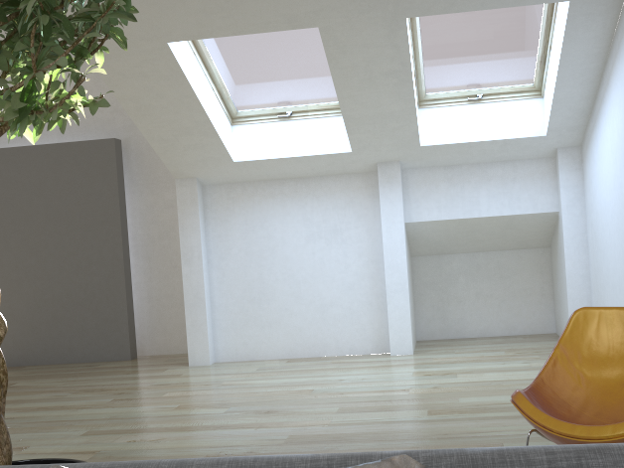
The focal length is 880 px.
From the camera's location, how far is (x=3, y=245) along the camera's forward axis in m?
9.09

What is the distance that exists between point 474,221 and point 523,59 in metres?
1.59

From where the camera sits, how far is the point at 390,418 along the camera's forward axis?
16.6 feet

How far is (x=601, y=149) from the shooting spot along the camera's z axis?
6717 mm

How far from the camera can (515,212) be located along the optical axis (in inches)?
307

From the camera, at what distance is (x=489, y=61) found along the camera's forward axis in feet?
23.1

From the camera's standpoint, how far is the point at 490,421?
4790 millimetres

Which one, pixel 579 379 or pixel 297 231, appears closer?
pixel 579 379

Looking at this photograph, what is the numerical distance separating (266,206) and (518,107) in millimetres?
2408

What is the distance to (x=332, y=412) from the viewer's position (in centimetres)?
538

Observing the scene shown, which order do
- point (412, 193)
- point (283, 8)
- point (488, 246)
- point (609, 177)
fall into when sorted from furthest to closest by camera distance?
1. point (488, 246)
2. point (412, 193)
3. point (609, 177)
4. point (283, 8)

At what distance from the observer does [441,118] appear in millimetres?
7516

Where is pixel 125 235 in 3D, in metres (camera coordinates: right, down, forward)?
(-1.89, 0.02, 9.01)

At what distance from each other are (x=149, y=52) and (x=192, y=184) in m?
2.05

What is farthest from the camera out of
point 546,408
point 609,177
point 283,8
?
point 609,177

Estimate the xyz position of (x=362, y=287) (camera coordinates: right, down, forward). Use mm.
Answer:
(458, 490, 8011)

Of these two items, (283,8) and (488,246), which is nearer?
(283,8)

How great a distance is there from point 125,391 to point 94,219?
8.65 ft

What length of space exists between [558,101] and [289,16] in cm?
236

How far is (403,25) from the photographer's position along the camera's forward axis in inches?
233

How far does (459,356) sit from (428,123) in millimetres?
1997

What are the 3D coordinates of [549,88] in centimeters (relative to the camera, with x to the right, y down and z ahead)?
(188, -114, 695)

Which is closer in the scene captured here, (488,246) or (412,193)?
(412,193)
